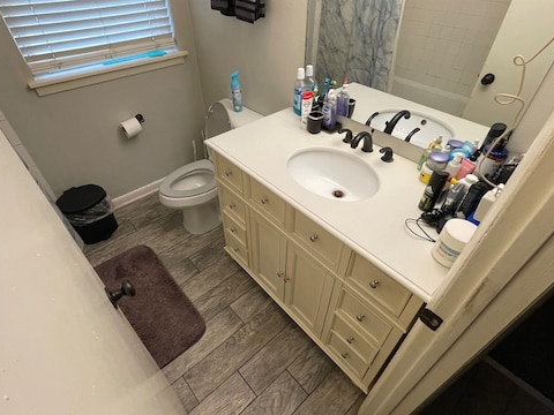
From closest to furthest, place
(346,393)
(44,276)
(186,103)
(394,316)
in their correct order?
1. (44,276)
2. (394,316)
3. (346,393)
4. (186,103)

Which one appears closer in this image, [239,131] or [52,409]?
[52,409]

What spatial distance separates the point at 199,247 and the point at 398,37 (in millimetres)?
1546

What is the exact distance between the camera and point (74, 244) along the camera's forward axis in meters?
0.70

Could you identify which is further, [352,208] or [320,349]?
[320,349]

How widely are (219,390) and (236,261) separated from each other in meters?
0.69

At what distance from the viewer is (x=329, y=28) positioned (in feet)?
4.31

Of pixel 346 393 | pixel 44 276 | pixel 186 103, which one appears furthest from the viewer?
pixel 186 103

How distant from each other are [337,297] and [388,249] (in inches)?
13.2

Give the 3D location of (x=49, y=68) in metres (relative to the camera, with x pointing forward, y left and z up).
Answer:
(1.60, 1.25, 0.76)

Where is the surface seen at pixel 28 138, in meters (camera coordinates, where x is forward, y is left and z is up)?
(1.65, 1.41, 0.39)

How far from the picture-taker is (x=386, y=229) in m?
0.94

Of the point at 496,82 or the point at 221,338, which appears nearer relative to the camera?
the point at 496,82

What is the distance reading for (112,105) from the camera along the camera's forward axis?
1855 millimetres

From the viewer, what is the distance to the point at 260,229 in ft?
4.49

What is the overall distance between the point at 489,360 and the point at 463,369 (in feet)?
0.56

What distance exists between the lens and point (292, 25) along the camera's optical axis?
4.51ft

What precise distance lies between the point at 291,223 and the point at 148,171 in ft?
5.18

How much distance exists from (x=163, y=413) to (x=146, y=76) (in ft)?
6.18

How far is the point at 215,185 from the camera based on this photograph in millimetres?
1834

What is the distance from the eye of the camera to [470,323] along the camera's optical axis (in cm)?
57

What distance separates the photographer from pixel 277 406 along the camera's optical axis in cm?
127

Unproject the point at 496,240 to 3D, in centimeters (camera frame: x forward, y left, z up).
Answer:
(46, -33, -5)
